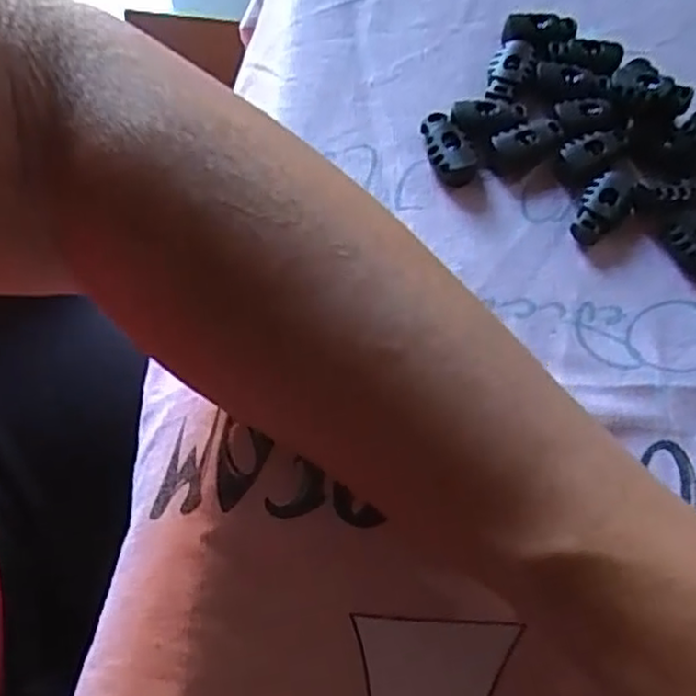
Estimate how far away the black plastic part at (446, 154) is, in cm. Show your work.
Endpoints: (431, 113), (466, 184)
Physical size ~ 2.9 cm
Size in the image = sqrt((466 - 431)**2 + (184 - 113)**2) = 79 px
Focal length ~ 710 px
Distance from the camera = focal length * physical size / size in the image = 710 * 2.9 / 79 = 26.1 cm
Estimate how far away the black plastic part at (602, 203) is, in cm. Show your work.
Endpoints: (570, 232), (634, 178)
Physical size ~ 3.0 cm
Size in the image = sqrt((634 - 570)**2 + (232 - 178)**2) = 84 px
Distance from the camera = focal length * physical size / size in the image = 710 * 3.0 / 84 = 25.4 cm
